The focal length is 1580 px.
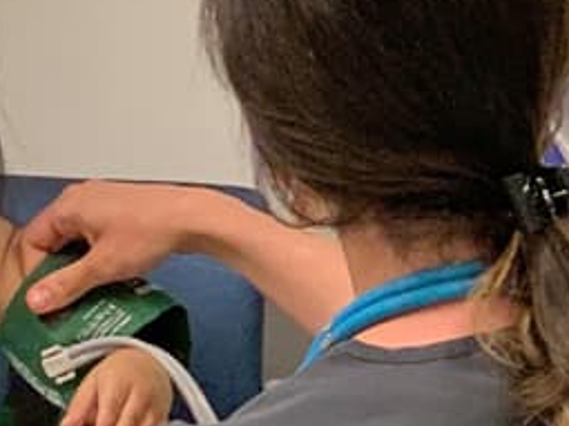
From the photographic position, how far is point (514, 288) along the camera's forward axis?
2.67ft

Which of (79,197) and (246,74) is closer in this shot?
(246,74)

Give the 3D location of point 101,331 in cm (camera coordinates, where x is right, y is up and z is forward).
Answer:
(-14, -9, 123)

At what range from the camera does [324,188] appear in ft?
2.66

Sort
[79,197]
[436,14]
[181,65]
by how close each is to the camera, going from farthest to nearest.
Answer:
[181,65], [79,197], [436,14]

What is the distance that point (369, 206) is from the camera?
0.81m

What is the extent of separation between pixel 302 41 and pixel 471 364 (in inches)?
7.1

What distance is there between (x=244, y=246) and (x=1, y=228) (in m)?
0.21

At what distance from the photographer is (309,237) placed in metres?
1.39

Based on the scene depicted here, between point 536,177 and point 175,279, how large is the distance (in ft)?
2.23

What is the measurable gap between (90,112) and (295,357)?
1.54 feet

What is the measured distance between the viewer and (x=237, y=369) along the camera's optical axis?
1.43 metres

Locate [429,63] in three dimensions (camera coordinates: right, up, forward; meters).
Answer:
(0.07, 0.07, 0.78)

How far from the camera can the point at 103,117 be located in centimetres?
186

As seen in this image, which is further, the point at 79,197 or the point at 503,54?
the point at 79,197

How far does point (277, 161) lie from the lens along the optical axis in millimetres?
820

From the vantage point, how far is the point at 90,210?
1290 mm

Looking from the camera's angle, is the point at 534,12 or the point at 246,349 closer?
the point at 534,12

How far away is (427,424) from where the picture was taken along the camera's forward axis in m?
0.77

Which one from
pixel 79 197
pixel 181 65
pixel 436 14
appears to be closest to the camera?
pixel 436 14

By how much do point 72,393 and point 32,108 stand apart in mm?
714

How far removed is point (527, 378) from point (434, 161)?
0.12 m

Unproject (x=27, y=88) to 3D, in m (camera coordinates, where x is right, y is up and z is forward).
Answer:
(-0.30, 0.15, 1.86)
